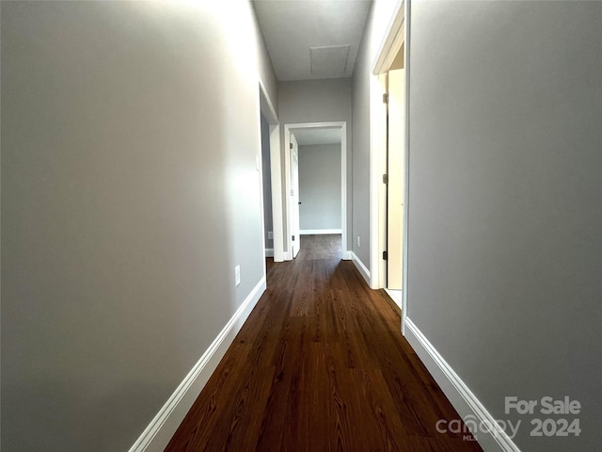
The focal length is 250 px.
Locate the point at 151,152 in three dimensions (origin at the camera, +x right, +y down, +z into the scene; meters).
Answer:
(-0.47, -0.23, 0.78)

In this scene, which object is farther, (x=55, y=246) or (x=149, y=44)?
(x=149, y=44)

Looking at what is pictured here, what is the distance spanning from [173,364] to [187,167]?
0.74m

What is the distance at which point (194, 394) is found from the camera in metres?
0.99

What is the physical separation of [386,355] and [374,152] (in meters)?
1.63

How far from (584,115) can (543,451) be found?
758 millimetres

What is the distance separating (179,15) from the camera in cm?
95

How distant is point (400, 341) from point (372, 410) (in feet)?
1.81

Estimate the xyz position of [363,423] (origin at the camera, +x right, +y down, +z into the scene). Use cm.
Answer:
(22, 70, 88)

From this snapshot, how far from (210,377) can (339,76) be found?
142 inches

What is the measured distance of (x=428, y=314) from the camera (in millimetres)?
1162

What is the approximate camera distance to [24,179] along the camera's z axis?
1.43 feet

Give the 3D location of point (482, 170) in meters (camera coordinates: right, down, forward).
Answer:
(0.57, -0.17, 0.78)

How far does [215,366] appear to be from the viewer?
1.20 m

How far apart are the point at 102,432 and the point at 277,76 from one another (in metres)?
3.69

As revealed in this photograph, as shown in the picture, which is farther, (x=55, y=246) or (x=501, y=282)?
(x=501, y=282)

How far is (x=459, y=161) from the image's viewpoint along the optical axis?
902 mm

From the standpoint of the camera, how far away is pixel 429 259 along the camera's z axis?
1152mm

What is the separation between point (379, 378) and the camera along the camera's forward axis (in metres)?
1.11

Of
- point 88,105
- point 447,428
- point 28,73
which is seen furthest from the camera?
point 447,428

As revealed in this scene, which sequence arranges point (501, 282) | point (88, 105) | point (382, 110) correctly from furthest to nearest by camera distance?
point (382, 110)
point (501, 282)
point (88, 105)

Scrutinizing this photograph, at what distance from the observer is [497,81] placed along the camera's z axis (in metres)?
0.70

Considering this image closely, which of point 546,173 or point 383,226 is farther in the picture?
point 383,226
